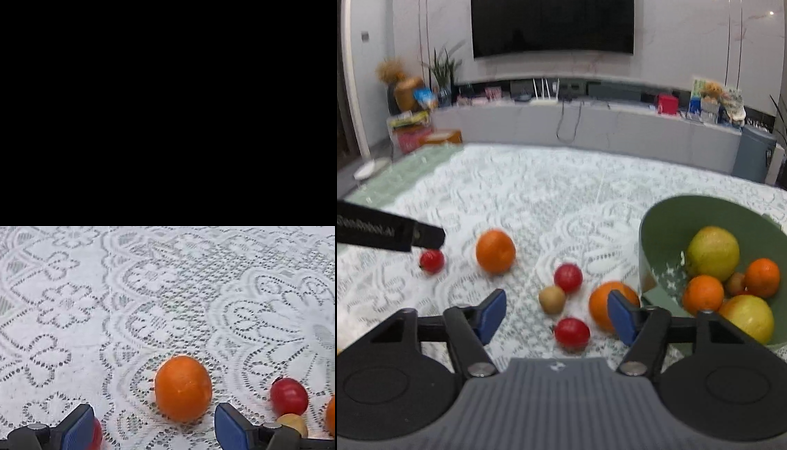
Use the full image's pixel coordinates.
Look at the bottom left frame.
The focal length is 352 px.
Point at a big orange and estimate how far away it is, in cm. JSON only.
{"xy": [183, 388], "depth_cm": 24.2}
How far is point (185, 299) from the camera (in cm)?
37.3
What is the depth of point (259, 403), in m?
0.28
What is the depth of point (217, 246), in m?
0.46
